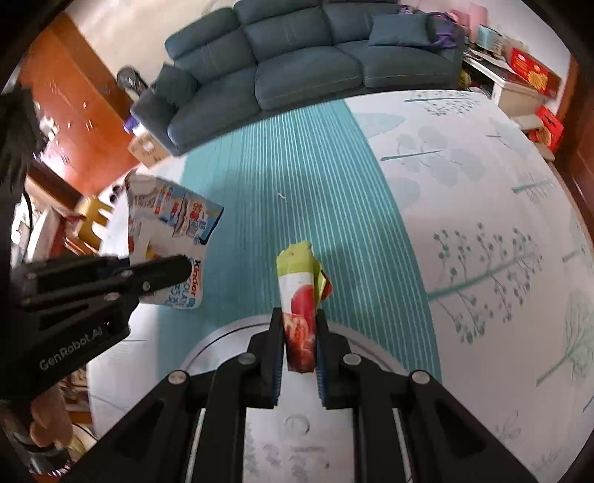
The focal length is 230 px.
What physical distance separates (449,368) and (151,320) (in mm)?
253

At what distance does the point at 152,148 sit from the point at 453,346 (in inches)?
83.98

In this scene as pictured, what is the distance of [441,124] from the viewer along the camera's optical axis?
0.185m

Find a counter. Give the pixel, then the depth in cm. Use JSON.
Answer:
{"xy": [483, 230], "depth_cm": 13.5}

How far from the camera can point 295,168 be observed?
0.676 ft

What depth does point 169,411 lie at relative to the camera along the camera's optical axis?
0.047 metres

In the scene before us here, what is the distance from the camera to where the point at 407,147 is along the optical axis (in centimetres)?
18.4

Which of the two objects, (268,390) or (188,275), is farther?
(188,275)

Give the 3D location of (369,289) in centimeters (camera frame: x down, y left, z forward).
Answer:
(2.2, -4.8, 14.6)

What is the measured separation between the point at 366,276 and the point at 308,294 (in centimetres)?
6.8

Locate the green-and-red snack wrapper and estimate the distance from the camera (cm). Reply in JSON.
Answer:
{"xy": [301, 297], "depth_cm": 9.6}

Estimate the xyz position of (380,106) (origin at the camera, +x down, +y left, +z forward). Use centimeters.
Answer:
(-17.9, -10.0, 21.7)

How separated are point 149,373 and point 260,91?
1255mm

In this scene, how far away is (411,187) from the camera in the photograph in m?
0.166

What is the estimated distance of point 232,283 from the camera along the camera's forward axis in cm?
17.5

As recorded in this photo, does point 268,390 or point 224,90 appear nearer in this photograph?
point 268,390

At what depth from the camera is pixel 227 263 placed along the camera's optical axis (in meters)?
0.185

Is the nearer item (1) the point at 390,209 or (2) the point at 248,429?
(2) the point at 248,429

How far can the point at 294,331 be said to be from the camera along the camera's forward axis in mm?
93
